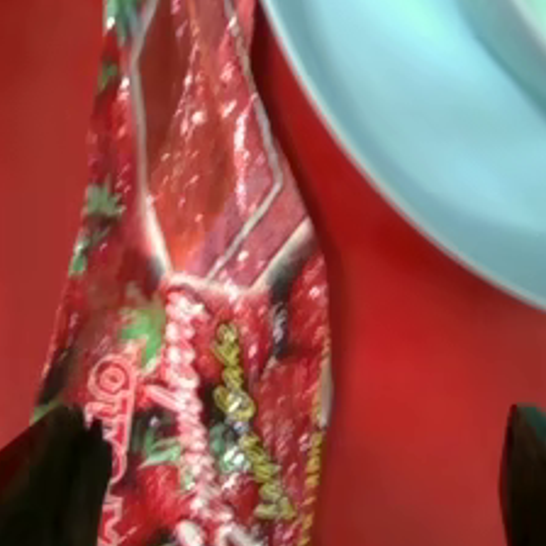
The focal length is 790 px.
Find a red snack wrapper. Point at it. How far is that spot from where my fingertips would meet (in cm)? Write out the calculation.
Where the fingertips would meet: pixel (297, 445), depth ≈ 9.5 cm
Red snack wrapper: pixel (191, 337), depth ≈ 14.8 cm
Forward = object depth − fingertip depth = 14.8 − 9.5 = 5.3 cm
Right of the fingertips ≈ -2.0 cm
Down from the fingertips ≈ -0.2 cm
Total distance = √(forward² + right² + down²) = √(5.3² + (-2.0)² + (-0.2)²) = 5.7 cm
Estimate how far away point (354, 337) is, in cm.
15.4
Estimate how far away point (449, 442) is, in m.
0.158
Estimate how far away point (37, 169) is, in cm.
14.4
